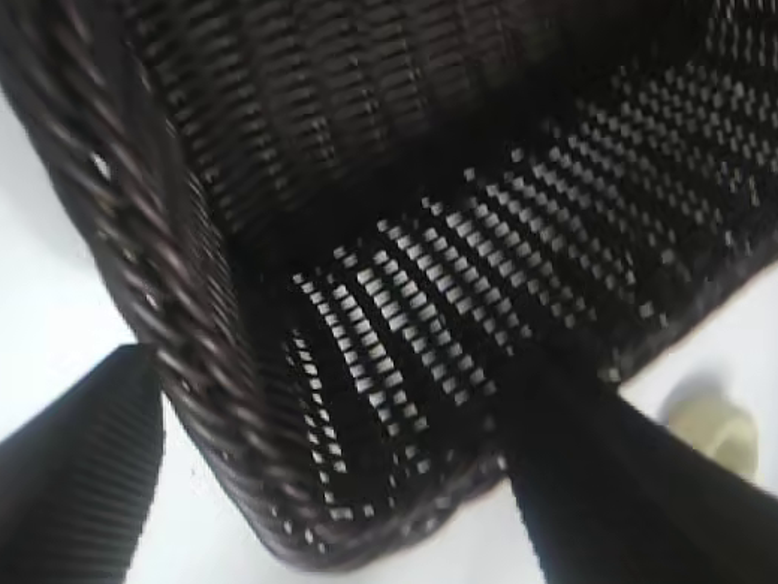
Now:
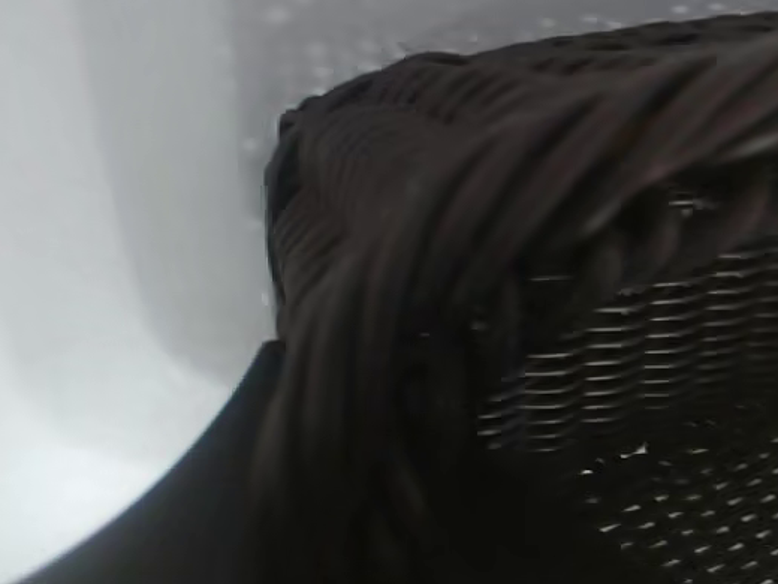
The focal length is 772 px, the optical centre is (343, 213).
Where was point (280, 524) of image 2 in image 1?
on the gripper
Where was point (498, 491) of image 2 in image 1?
on the gripper
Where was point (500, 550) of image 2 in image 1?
on the gripper
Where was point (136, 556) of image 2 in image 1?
on the gripper
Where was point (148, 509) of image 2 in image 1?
on the gripper
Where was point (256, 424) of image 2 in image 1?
on the gripper
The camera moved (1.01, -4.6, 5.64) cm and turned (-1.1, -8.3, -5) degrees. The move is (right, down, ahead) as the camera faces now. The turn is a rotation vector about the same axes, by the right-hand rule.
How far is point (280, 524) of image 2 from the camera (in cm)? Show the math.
Same point in image 1: it moves with the camera, so can't triangulate
Estimated depth ≈ 7.0 cm
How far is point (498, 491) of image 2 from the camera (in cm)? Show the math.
Same point in image 1: it moves with the camera, so can't triangulate
Estimated depth ≈ 7.8 cm
